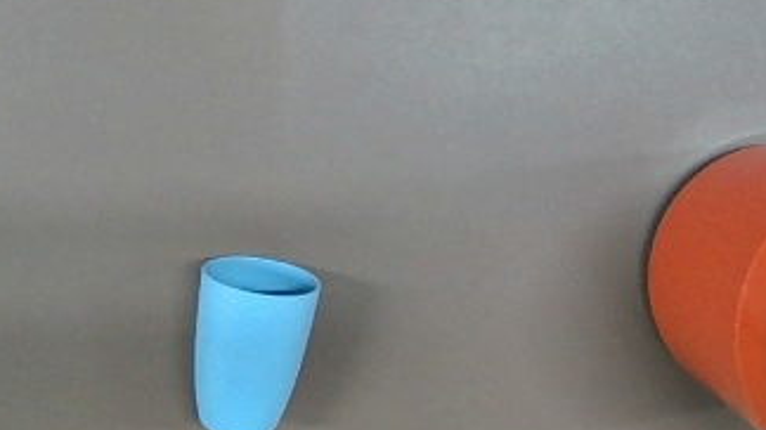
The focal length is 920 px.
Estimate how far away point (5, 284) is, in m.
0.644
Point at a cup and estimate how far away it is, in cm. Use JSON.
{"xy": [256, 308], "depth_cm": 57.8}
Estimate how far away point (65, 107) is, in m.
0.633
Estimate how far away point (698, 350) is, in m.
0.553
